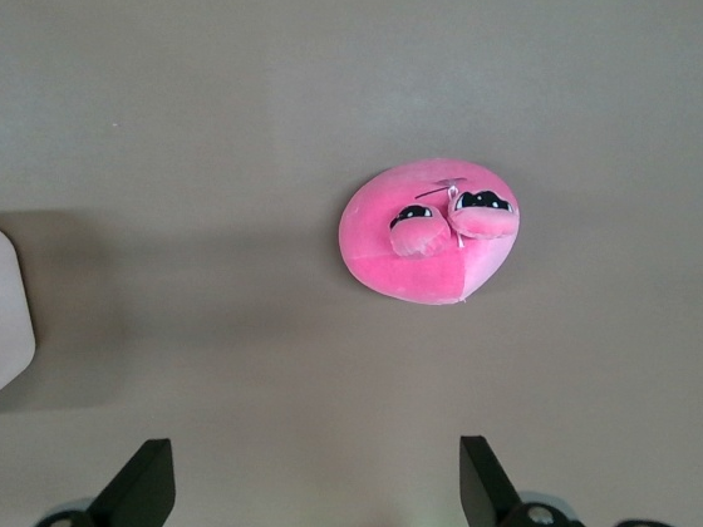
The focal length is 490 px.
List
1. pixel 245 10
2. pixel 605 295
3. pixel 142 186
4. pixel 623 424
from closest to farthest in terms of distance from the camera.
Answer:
pixel 245 10, pixel 142 186, pixel 605 295, pixel 623 424

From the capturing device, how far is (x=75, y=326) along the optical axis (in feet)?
1.967

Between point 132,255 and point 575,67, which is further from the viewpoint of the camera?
point 132,255

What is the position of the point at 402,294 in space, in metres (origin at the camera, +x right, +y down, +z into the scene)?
(0.050, 0.030, 0.479)

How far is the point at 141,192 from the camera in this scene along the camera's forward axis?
0.565m

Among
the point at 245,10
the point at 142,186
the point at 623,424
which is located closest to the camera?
the point at 245,10

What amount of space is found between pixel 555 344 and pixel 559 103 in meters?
0.293

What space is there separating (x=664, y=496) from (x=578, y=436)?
16.4cm

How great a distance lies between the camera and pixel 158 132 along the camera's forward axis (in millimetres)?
550

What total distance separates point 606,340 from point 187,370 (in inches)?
21.10

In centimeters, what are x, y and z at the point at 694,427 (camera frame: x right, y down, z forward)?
(46.1, 22.0, 64.6)

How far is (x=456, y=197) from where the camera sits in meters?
0.406

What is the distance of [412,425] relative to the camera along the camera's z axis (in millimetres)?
639

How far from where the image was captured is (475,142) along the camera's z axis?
55.8 centimetres

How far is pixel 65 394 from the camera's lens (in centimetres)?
62.0

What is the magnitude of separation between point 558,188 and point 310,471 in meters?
0.481

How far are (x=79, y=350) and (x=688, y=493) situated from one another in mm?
842

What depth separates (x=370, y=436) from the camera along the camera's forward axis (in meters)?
0.641

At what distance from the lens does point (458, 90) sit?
1.789 feet

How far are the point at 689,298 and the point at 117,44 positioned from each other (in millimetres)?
741

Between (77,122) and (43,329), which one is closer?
(77,122)

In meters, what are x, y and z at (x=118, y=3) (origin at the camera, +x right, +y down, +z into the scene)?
(-0.250, -0.280, 0.519)

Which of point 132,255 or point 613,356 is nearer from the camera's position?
point 132,255
